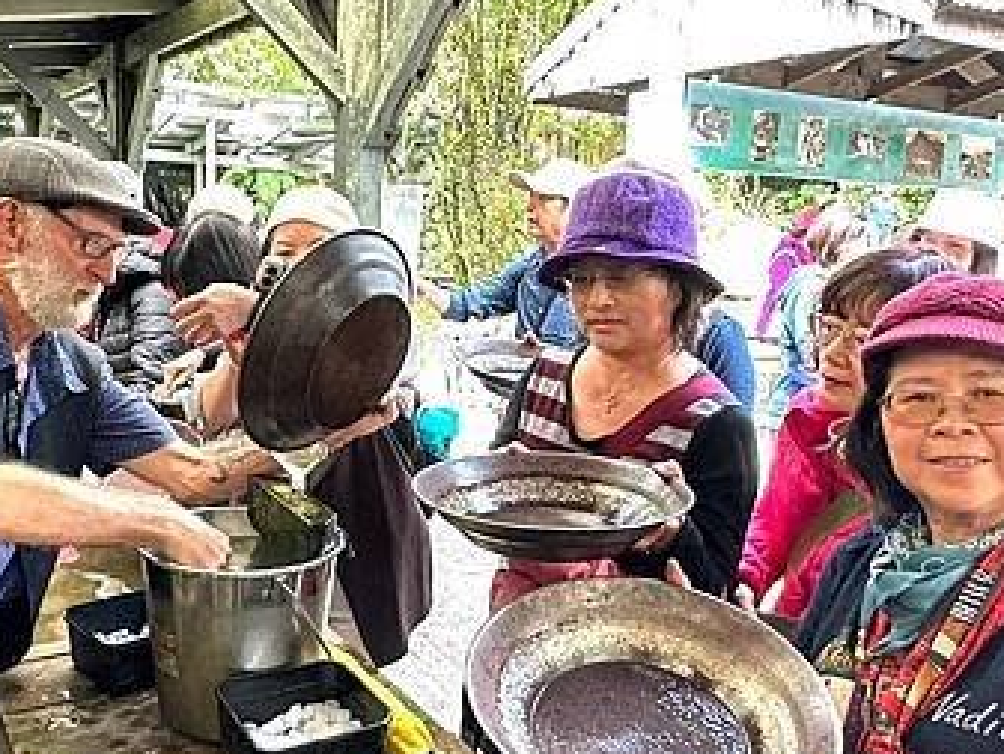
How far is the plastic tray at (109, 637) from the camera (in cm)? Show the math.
Edges: (102, 597), (119, 696)
Physical size ~ 17.6 cm
Size in pixels = sqrt((119 - 102)**2 + (696 - 597)**2) = 100 px
Focal length ~ 1010 px
Distance = focal length * physical size / size in pixels = 1010 * 17.6 / 100 = 177.8 cm
